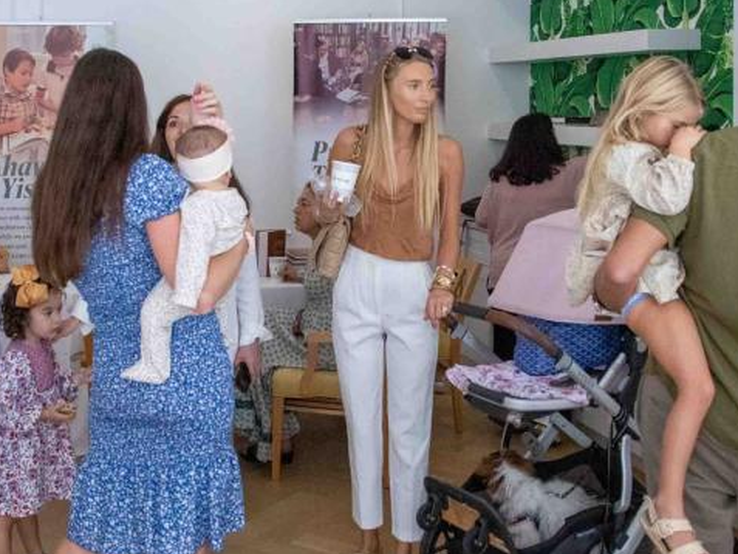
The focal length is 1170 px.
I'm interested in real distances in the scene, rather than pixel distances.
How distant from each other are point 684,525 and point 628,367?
1.18 meters

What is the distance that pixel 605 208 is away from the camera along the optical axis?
2.30m

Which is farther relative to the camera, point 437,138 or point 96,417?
point 437,138

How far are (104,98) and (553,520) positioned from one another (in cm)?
176

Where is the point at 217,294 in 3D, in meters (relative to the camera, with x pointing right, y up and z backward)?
(-0.33, -0.04, -2.53)

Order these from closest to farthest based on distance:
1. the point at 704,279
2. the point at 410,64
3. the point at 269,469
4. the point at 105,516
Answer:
the point at 704,279 < the point at 105,516 < the point at 410,64 < the point at 269,469

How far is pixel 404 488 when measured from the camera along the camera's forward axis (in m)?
3.60

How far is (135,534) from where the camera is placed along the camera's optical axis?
2603 mm

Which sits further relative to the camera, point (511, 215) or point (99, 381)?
point (511, 215)

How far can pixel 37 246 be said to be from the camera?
2.53 m

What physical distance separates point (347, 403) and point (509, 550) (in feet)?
2.26

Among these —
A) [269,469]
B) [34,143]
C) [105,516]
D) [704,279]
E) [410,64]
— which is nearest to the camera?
[704,279]

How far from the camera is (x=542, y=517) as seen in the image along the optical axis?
3.36 meters

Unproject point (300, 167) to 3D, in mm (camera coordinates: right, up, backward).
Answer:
(-400, 635, -6884)

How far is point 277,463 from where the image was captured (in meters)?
4.96

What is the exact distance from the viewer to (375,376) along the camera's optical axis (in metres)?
3.55

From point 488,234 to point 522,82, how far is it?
1.46 metres

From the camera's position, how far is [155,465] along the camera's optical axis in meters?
2.60

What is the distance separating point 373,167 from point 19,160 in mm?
3599

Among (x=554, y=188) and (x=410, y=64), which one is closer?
(x=410, y=64)

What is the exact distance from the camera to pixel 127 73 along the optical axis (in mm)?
2517

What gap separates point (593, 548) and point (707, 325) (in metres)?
1.27

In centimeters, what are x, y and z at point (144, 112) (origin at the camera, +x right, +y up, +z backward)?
(-49, 36, -256)
